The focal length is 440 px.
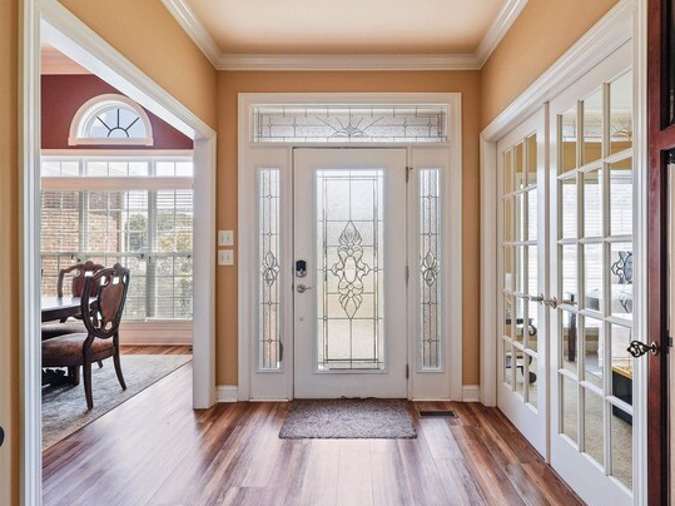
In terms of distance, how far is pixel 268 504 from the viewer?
2092 millimetres

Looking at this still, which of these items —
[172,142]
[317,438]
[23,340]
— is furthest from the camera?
[172,142]

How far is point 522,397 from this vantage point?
2.81m

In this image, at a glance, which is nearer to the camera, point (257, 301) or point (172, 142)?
point (257, 301)

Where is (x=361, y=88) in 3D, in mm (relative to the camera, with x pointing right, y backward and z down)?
(192, -3484, -1304)

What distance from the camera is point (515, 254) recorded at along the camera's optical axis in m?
2.97

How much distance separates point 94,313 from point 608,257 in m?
3.54

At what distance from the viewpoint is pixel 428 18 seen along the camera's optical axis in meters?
2.89

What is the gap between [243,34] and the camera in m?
3.17

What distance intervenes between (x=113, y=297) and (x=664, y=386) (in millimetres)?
3708

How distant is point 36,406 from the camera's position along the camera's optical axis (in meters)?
1.63

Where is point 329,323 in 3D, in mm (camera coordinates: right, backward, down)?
(-57, -3560, 570)

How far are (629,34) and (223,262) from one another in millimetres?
2902

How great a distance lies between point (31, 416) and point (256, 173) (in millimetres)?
2328

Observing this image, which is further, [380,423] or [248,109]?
[248,109]

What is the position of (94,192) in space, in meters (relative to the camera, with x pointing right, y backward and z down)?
(-3.07, -5.70, -0.77)

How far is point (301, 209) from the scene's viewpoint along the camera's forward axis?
11.5 ft

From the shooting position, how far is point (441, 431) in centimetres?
288

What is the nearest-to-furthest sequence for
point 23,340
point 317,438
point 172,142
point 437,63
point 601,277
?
point 23,340 → point 601,277 → point 317,438 → point 437,63 → point 172,142

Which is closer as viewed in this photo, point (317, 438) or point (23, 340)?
point (23, 340)

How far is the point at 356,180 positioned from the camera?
3522 mm

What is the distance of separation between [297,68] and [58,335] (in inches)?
116

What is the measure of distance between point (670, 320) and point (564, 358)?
1.01m
